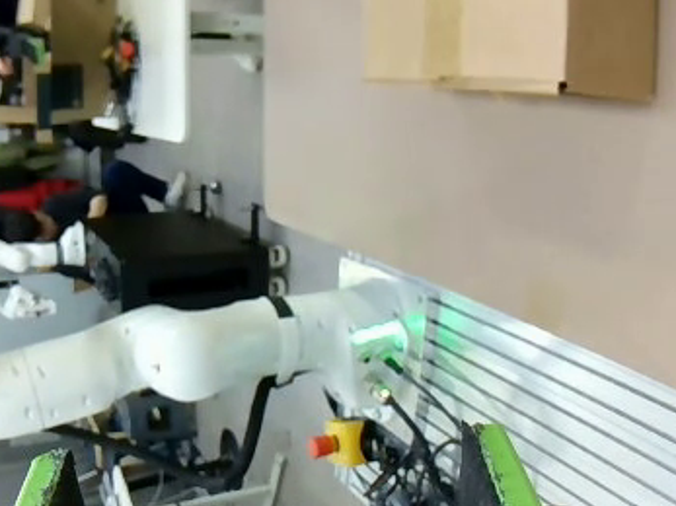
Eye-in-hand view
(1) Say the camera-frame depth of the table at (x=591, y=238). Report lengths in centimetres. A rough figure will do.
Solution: 55 centimetres.
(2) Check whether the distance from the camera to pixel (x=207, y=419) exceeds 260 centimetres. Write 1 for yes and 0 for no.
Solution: 1
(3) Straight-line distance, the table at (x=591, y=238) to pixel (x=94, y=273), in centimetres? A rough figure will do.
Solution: 280 centimetres.
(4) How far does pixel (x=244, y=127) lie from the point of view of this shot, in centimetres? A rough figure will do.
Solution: 320 centimetres.
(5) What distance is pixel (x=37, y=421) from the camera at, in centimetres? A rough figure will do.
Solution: 78 centimetres.
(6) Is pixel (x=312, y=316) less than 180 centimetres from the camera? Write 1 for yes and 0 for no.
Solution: 1
